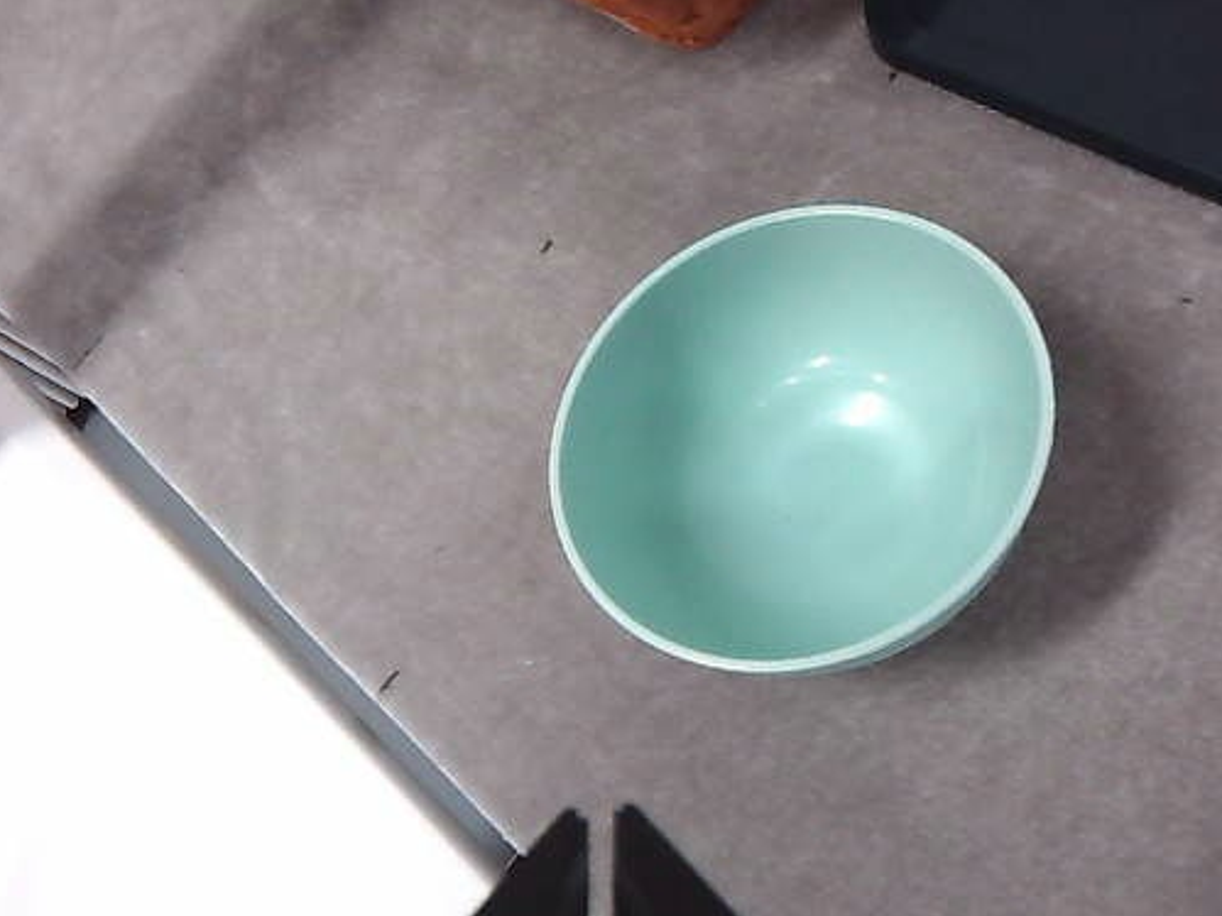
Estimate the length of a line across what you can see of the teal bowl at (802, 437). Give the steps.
True size ≈ 11.8 cm
Edge pixels: (552, 439), (1054, 439)
Size in pixels = 1054 − 552 = 502 px
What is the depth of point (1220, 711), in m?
0.26
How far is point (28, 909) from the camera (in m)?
0.38
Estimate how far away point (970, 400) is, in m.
0.28
